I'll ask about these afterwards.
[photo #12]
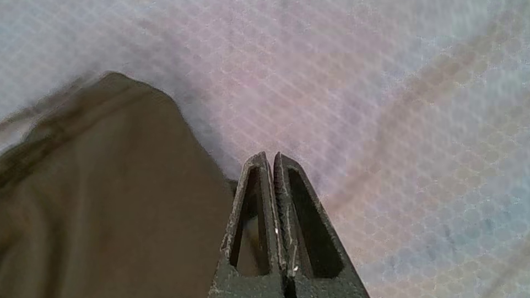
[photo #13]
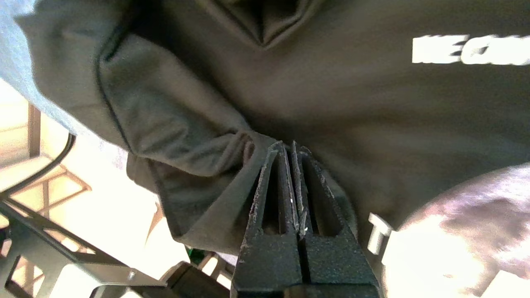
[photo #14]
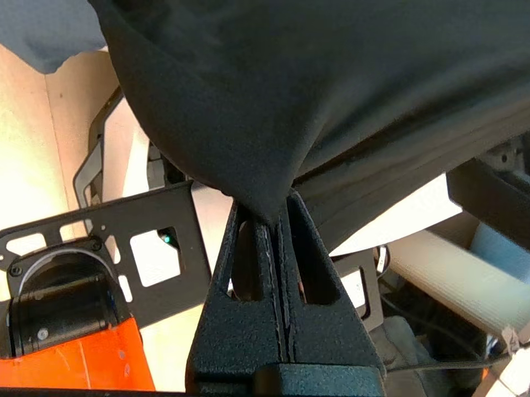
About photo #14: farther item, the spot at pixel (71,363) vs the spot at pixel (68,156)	The spot at pixel (68,156).
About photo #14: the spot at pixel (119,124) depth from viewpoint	60.3 cm.
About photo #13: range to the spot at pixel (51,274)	34.4 cm.
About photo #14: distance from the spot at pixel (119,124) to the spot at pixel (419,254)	109.4 cm.
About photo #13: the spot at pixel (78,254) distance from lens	34.9 cm.
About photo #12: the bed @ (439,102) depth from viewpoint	20.2 cm.
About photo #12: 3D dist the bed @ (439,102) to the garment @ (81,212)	21.4 cm.
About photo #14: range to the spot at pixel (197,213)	42.2 cm.
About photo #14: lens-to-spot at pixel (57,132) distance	86.8 cm.
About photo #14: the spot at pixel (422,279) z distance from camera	122.9 cm.
